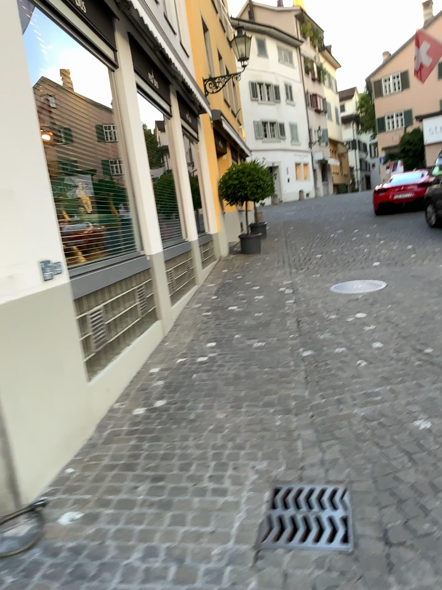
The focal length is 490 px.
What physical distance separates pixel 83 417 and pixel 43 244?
1132 millimetres

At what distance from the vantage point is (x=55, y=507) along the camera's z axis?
2391 millimetres

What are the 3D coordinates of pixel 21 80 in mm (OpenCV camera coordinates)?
(-1141, -1189, 2799)

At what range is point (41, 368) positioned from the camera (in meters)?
2.70

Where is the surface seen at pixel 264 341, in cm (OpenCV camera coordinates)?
(44, 52, 481)

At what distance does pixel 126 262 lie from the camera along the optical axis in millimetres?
4531

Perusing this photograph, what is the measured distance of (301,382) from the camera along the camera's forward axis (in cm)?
374

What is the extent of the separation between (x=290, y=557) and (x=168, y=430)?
1.36m

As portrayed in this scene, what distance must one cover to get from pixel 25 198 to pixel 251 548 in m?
2.13

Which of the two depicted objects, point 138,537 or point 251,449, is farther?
point 251,449

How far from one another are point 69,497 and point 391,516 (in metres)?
1.54

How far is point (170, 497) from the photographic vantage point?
240cm

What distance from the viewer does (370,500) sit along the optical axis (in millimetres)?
2244

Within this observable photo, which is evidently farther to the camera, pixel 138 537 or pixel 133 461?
pixel 133 461

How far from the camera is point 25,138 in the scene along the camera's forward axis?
2754 mm

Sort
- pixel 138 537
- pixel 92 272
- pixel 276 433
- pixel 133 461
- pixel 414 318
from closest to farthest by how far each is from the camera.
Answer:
pixel 138 537, pixel 133 461, pixel 276 433, pixel 92 272, pixel 414 318

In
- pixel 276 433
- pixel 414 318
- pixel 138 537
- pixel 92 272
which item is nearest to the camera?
pixel 138 537

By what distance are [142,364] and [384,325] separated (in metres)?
2.36

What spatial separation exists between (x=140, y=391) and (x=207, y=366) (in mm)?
676

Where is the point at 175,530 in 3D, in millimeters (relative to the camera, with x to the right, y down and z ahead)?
(-199, 1065, 2158)

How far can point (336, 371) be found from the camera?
3.86 meters

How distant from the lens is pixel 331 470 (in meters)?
2.54
